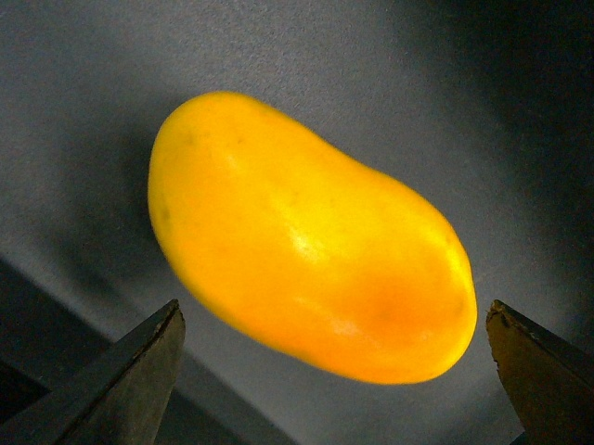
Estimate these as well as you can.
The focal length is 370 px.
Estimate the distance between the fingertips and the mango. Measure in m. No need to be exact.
0.03m
